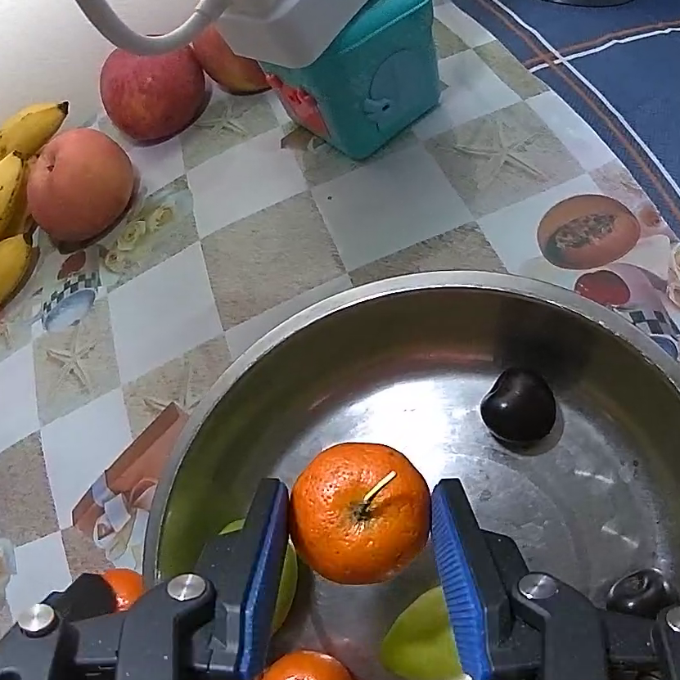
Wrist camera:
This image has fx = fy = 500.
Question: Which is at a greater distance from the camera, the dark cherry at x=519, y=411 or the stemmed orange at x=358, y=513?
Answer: the dark cherry

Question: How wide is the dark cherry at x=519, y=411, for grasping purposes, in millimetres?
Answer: about 29 millimetres

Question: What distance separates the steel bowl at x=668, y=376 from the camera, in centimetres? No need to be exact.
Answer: about 16 centimetres

